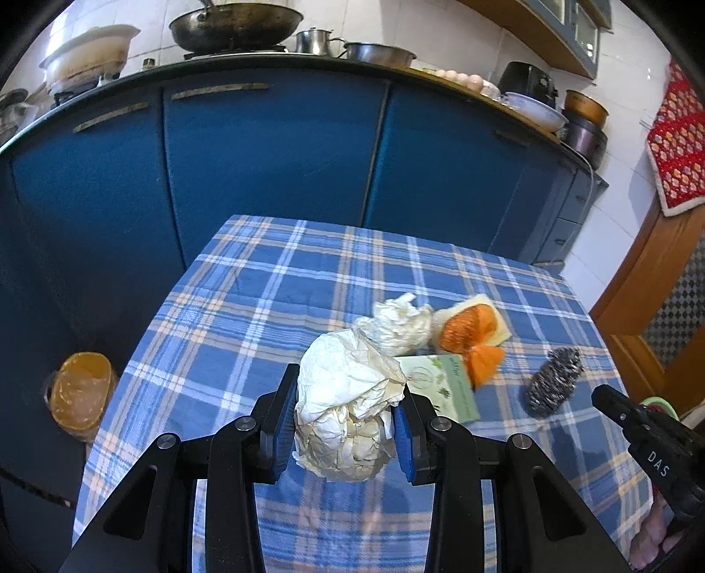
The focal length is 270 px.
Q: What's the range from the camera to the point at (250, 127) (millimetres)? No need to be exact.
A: about 352 millimeters
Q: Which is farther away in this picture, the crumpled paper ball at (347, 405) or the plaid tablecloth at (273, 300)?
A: the plaid tablecloth
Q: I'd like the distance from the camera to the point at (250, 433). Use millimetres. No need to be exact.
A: about 72 millimeters
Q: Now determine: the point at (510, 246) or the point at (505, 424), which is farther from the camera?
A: the point at (510, 246)
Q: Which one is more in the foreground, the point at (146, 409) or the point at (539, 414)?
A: the point at (146, 409)
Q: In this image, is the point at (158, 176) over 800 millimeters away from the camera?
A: nope
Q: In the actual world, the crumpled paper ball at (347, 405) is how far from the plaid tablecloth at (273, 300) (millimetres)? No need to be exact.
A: about 173 millimeters
